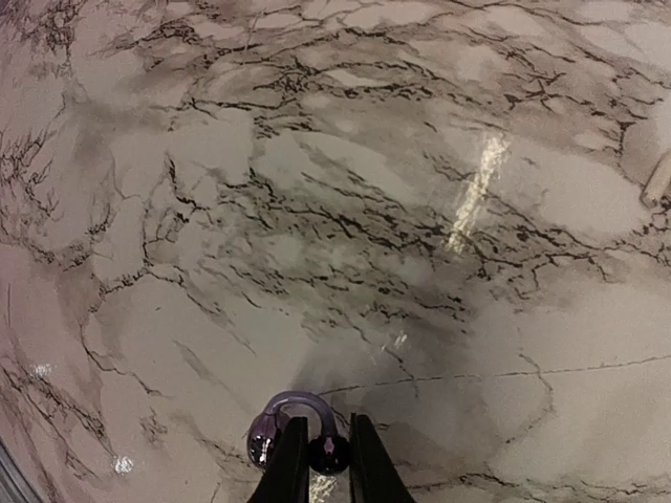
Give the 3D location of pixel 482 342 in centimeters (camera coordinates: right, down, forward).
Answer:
(4.5, 2.7, 9.6)

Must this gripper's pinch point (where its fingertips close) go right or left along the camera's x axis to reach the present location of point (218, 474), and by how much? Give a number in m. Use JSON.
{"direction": "left", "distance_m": 0.043}

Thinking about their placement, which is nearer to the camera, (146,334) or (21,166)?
(146,334)

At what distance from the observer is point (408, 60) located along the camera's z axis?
0.111 metres

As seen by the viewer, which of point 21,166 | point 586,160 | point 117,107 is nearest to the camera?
point 586,160

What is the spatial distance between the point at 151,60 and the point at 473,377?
0.193 meters

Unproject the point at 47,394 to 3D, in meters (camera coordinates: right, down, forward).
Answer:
(-0.160, 0.084, 0.153)

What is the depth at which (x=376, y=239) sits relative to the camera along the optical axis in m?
0.109

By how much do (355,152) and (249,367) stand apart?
8.0 centimetres

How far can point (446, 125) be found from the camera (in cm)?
10.5

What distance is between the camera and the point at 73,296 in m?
0.149

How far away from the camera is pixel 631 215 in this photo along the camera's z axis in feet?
0.278

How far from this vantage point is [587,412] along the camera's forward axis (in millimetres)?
83

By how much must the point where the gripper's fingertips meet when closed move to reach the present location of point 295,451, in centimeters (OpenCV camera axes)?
(-0.8, -0.6, -2.0)

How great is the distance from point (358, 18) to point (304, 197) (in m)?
0.074

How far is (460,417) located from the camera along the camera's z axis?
9.5cm

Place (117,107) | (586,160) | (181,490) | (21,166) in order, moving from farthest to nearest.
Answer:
1. (21,166)
2. (117,107)
3. (181,490)
4. (586,160)

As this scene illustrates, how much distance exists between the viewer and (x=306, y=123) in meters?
0.119

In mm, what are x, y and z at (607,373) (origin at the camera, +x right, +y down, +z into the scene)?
(86, 38, 83)

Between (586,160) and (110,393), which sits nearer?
(586,160)

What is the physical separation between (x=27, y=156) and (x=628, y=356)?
32.6cm

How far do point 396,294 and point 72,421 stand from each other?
17.9 cm

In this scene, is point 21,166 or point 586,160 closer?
point 586,160

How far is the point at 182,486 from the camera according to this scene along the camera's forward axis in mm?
121

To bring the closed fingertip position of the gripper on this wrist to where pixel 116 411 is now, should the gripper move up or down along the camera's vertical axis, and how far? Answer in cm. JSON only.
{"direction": "down", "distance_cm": 2.2}

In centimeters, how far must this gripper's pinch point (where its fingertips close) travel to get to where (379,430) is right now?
1.8

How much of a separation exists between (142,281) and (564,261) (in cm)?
15.2
